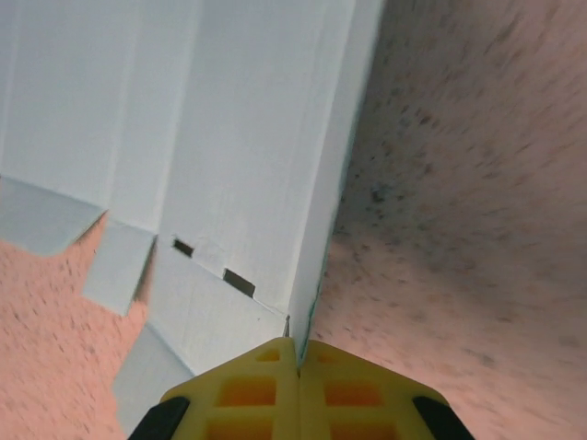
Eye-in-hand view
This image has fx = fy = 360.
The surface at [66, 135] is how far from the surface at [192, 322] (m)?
Looks like 0.138 metres.
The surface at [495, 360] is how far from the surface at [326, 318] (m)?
Looks like 0.064 metres.
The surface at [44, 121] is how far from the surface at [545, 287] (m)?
Looks like 0.270 metres.
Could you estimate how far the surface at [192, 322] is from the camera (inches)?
The camera is 6.5 inches from the surface at [192, 322].
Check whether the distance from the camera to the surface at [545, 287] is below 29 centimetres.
yes
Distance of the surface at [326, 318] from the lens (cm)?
The depth is 15.2 centimetres.
